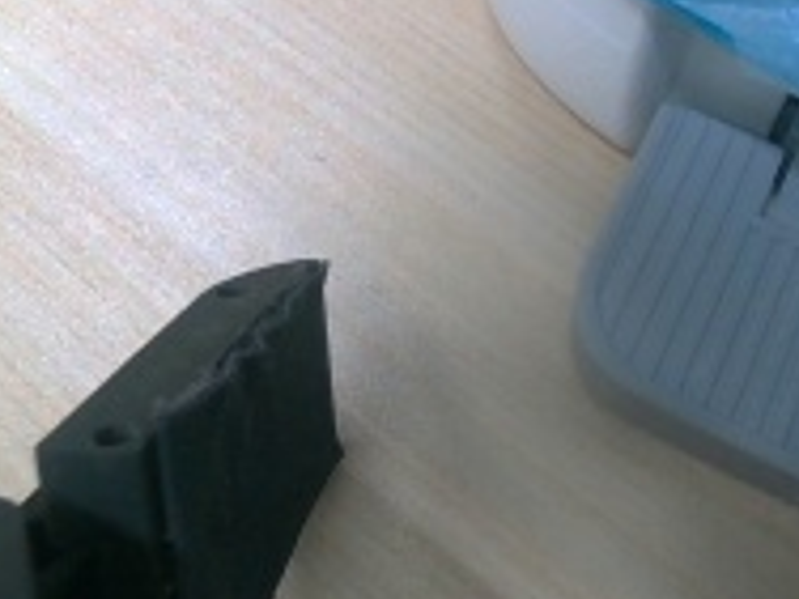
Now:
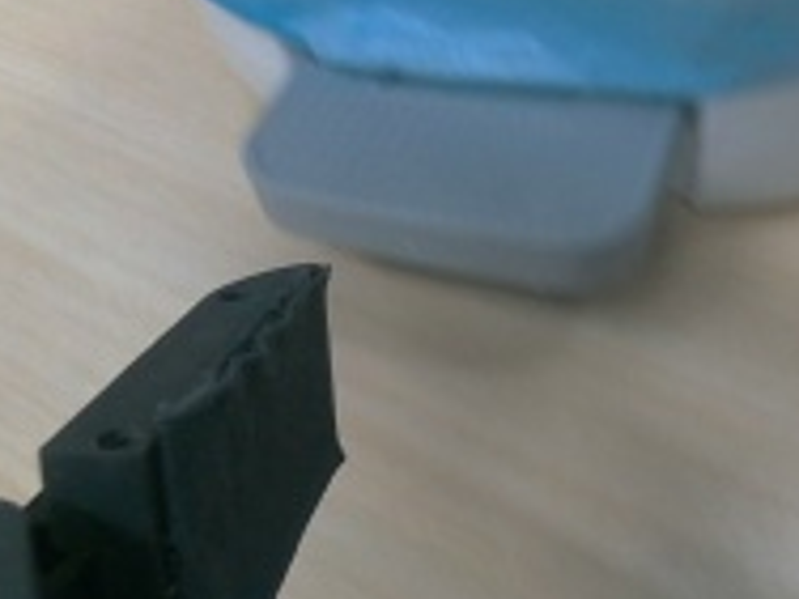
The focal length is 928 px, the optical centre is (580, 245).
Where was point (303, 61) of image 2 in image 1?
[665, 46]
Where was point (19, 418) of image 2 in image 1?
hidden
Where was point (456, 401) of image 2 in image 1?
out of view
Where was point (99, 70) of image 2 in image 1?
out of view
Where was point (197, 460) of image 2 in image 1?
on the gripper
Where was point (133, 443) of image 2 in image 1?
on the gripper
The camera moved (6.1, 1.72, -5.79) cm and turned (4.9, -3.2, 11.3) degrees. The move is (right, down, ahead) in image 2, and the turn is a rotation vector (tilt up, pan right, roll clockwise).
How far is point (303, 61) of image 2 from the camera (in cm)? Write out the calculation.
Match in image 1: (665, 46)
Lens distortion: small
With the camera's turn undone = (665, 46) rotated by (-4.9, 3.2, -11.3) degrees = (683, 109)
Parallax in x = 683 - 303 = 380 px
Pixels from centre = 683 - 580 = 103 px
Depth = (focal length × move right - pixels from centre × move ahead) / parallax = (928 × 6.1 - 103 × (-5.79)) / 380 = (5660.8 - (-596.37)) / 380 = 6257.17 / 380 = 16.5 cm
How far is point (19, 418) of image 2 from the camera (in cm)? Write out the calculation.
Match in image 1: hidden, so can't triangulate
Depth ≈ 15.5 cm
